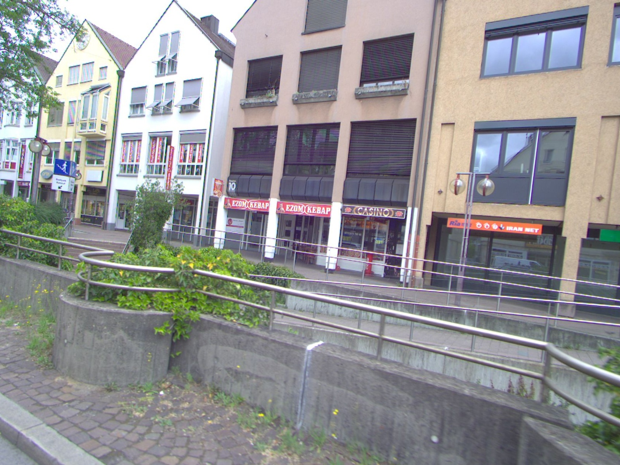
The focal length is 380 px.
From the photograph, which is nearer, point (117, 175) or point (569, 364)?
point (569, 364)

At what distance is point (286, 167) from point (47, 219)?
10.8 metres

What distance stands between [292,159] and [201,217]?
7.89 m

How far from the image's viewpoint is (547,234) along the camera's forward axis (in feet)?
49.2

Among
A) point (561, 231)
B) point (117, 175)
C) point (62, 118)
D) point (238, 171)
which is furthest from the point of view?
point (62, 118)

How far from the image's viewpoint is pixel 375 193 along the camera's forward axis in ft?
52.0

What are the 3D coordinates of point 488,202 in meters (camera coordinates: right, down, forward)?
(6.36, -1.03, 13.91)

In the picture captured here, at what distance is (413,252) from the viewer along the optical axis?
14.9m

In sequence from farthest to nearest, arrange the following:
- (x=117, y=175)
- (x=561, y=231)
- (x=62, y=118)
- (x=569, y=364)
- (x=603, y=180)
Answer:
(x=62, y=118)
(x=117, y=175)
(x=561, y=231)
(x=603, y=180)
(x=569, y=364)

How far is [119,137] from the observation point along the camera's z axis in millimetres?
28489

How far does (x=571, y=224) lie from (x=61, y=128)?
36921mm

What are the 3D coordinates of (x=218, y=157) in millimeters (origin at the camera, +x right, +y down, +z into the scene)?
(-5841, -4610, 24420)

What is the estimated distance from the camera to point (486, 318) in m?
10.6

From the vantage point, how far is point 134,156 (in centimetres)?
2766

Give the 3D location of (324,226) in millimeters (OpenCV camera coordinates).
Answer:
(825, -303, 21404)

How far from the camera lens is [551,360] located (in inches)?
335

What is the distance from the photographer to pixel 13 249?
5432 mm

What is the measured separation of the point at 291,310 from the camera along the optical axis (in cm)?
1352

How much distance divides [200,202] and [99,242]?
643 cm

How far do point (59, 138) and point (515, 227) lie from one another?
35319 mm

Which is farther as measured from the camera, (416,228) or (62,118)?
(62,118)

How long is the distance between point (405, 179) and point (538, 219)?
4840 mm

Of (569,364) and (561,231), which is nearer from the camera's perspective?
(569,364)
